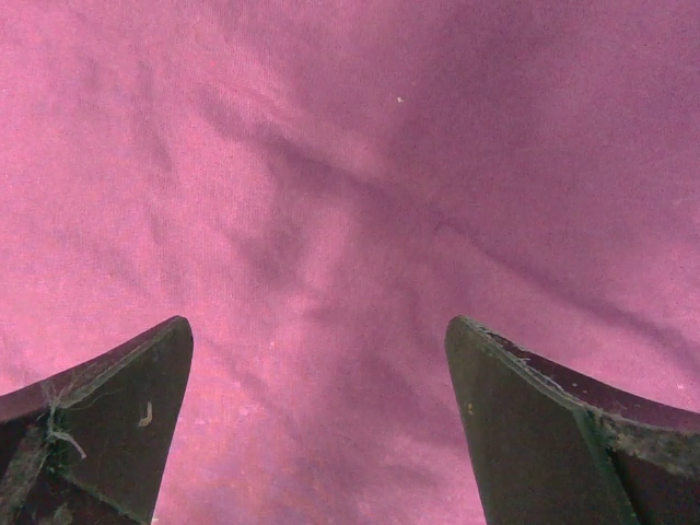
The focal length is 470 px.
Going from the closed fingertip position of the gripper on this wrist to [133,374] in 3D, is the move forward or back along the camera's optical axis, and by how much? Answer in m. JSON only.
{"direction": "back", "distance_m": 0.048}

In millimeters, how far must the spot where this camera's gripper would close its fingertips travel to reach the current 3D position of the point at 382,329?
78

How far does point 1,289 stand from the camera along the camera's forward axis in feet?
0.743

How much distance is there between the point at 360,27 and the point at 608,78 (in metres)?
0.100

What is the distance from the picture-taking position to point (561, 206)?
205mm

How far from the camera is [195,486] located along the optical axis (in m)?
0.248

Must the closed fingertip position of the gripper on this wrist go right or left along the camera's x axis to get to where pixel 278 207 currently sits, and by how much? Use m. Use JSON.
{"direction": "left", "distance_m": 0.022}

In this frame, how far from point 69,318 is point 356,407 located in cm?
15.0

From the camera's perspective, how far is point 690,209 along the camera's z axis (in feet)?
0.665

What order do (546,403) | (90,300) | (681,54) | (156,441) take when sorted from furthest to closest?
(90,300)
(681,54)
(156,441)
(546,403)

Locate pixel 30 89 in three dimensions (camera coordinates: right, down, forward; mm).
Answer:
(-144, -78, 204)

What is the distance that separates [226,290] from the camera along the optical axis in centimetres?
22.1

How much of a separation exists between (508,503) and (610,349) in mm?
142

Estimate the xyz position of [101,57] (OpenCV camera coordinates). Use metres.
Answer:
(-0.109, -0.089, 0.199)

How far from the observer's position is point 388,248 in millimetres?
212

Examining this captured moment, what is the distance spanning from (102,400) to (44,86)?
0.594 feet

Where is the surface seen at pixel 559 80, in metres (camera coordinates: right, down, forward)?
(0.083, -0.073, 0.194)

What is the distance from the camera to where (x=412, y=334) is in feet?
0.726

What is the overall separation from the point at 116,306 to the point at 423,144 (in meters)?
0.164

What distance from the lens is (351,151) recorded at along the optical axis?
20.4 centimetres

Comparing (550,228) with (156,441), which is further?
(550,228)

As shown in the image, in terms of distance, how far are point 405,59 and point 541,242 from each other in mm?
96

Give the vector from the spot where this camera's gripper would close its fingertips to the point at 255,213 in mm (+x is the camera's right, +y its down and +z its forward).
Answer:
(-33, -41, 63)

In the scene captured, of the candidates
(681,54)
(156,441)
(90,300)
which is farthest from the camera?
(90,300)

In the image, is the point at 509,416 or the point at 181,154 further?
the point at 181,154

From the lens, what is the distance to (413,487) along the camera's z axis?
24.1 cm

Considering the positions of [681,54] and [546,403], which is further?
[681,54]
